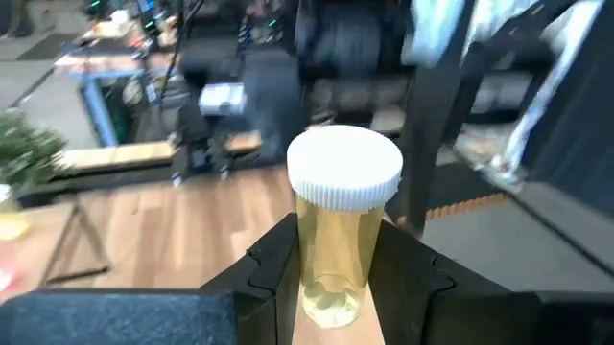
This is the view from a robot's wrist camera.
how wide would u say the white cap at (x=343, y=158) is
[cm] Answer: Around 2.6 cm across.
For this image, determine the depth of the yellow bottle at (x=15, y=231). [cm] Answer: 37.4 cm, roughly.
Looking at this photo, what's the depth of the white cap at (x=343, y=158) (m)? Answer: I'd estimate 0.074 m.
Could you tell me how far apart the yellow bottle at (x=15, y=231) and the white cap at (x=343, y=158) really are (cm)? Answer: ~47.9 cm
